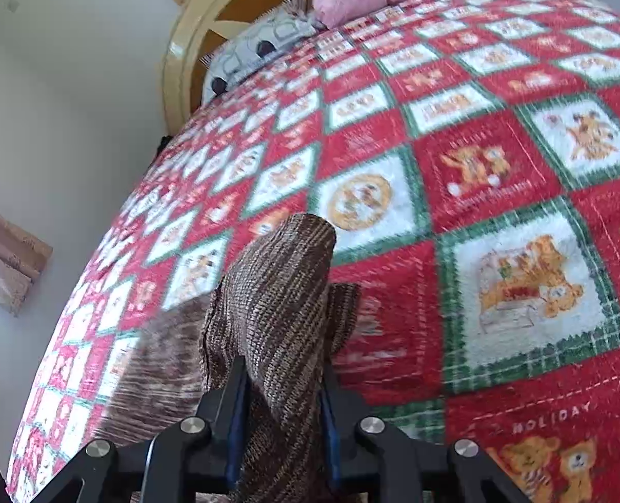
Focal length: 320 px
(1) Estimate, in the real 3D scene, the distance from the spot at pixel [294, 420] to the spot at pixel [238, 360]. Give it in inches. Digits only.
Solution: 1.2
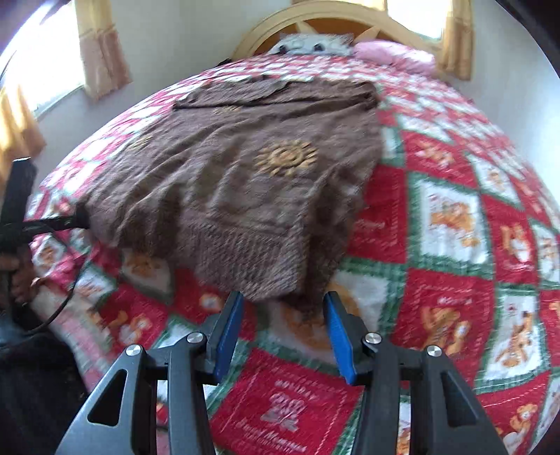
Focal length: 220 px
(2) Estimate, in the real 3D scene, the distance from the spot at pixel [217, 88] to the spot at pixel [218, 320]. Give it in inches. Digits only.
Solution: 20.6
